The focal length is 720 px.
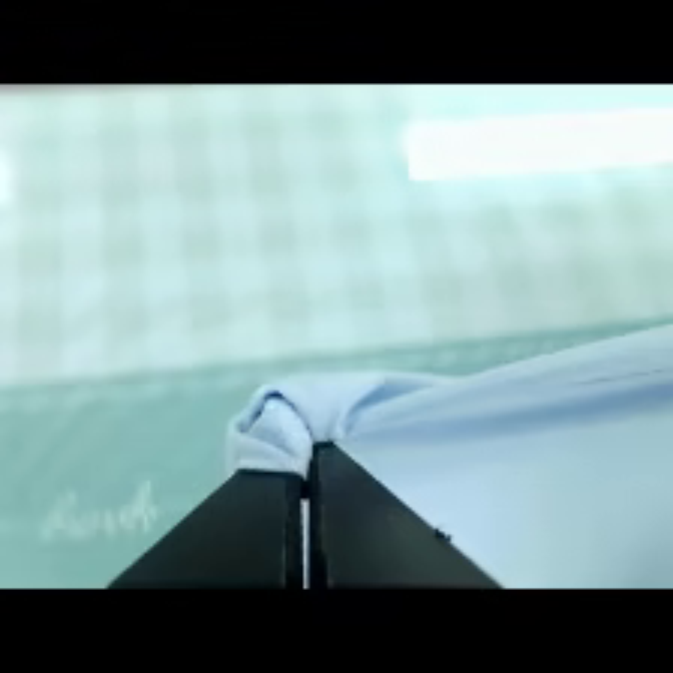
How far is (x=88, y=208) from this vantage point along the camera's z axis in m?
0.728

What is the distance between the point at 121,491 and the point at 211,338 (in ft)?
0.527

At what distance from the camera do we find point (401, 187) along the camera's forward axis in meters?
0.769

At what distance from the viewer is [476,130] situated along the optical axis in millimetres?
804

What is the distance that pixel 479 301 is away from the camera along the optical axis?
0.717 metres

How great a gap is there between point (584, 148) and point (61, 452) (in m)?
0.635

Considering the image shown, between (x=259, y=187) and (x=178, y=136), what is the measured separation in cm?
10.7

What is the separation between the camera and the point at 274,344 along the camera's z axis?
2.232ft

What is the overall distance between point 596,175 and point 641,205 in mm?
58

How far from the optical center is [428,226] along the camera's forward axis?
752 millimetres

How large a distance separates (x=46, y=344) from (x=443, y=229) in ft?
1.340

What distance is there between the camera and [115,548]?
60.1 centimetres

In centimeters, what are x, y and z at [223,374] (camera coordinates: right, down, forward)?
(-8.2, 2.4, 66.3)

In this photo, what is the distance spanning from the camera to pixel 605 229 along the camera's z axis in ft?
2.508

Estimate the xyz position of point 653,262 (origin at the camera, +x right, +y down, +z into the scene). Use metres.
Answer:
(0.354, -0.089, 0.751)

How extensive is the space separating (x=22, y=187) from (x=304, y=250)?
0.294m

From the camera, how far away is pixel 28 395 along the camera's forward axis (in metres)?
0.647

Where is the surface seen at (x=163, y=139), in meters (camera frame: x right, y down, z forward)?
(-0.159, -0.222, 0.768)
